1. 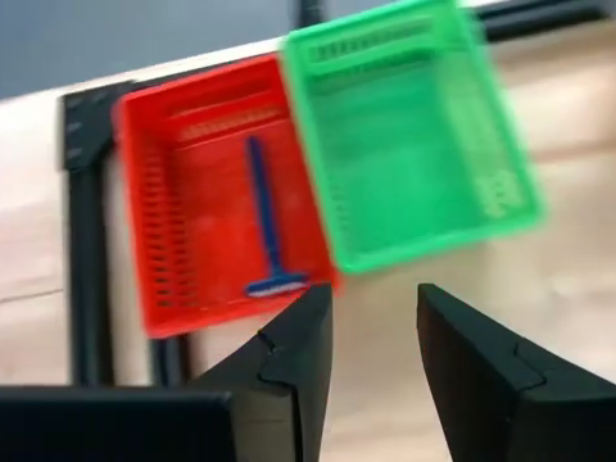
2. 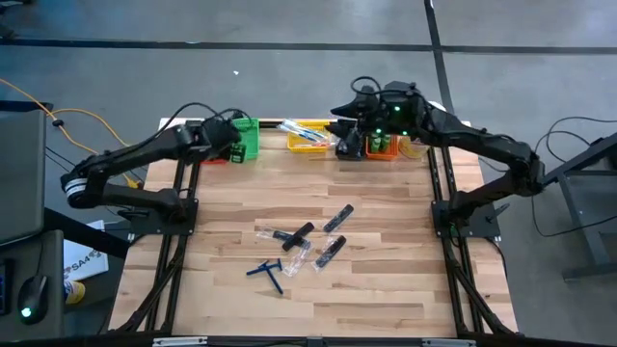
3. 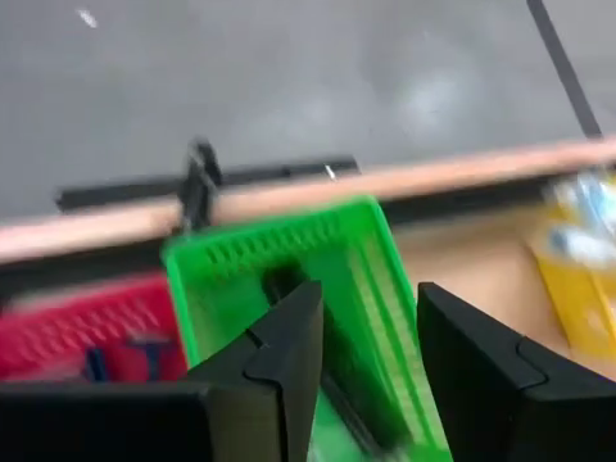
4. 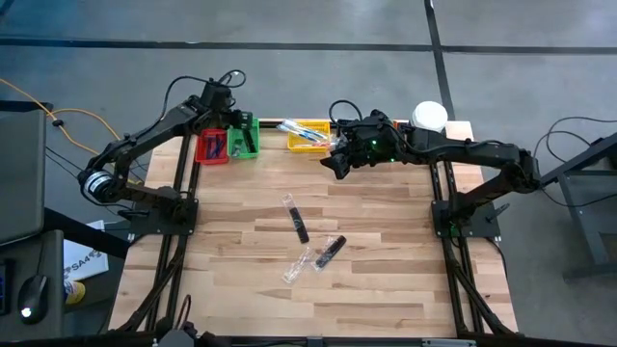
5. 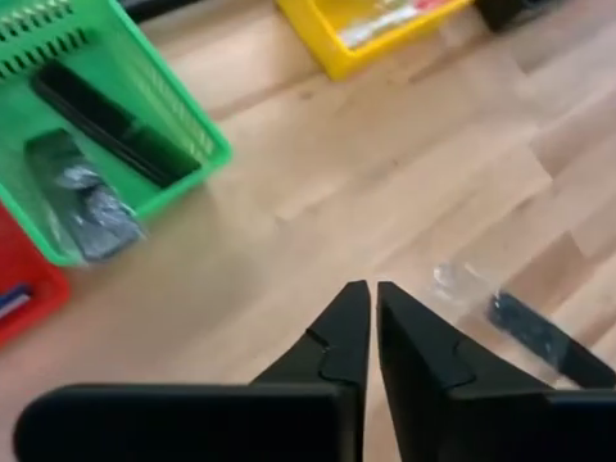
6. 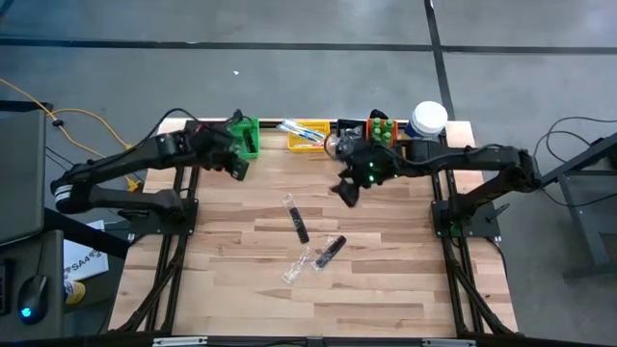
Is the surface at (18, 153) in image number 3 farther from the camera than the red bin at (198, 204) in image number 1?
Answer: Yes.
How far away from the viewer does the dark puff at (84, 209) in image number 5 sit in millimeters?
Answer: 234
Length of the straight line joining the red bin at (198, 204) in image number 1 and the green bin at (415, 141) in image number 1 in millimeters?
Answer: 160
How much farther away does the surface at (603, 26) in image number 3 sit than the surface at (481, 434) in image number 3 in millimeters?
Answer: 1500
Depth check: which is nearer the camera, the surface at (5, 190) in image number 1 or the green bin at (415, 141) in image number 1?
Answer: green bin at (415, 141) in image number 1
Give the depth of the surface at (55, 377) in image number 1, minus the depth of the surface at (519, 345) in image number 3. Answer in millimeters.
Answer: 224
